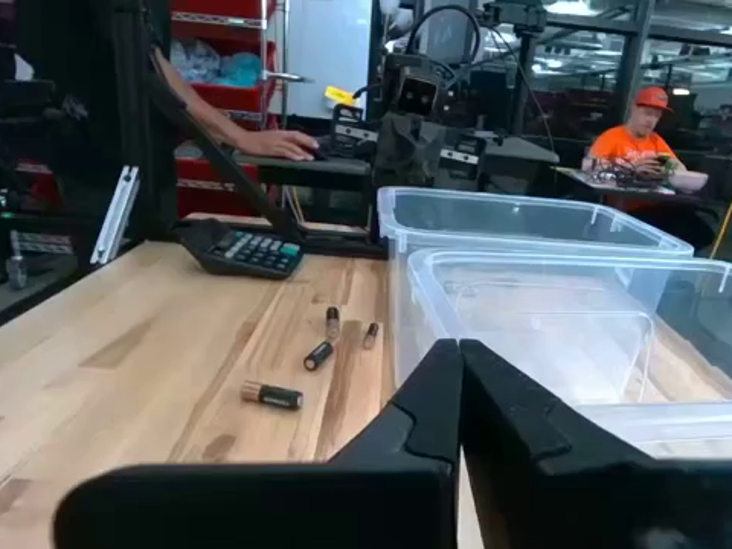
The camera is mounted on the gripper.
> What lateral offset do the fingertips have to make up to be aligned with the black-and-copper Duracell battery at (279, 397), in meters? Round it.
0.12 m to the left, more or less.
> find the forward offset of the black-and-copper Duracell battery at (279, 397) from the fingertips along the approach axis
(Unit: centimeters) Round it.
About 24 cm, forward only.
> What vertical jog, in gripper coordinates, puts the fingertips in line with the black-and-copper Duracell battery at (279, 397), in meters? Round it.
Go 0.17 m down.
